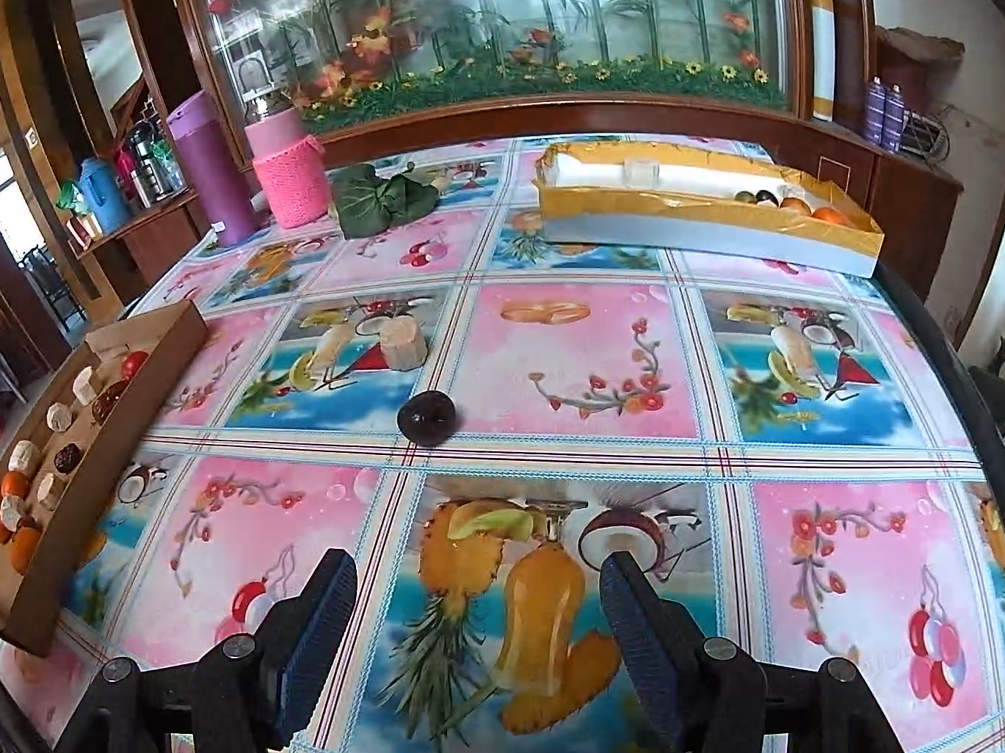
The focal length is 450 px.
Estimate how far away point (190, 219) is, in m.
1.202
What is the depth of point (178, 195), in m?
1.201
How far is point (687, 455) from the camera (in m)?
0.184
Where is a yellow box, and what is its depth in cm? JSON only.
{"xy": [702, 226], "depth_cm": 27.1}
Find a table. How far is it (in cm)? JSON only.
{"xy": [558, 373], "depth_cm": 23.0}
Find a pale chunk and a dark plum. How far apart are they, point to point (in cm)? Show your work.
Pale chunk: pixel (404, 346), depth ≈ 23.7 cm
Dark plum: pixel (424, 414), depth ≈ 20.4 cm
Difference in the image plane ≈ 4.2 cm
Depth difference = 23.7 - 20.4 = 3.3 cm
Distance = √(difference in the image plane² + depth difference²) = √(4.2² + 3.3²) = 5.3 cm
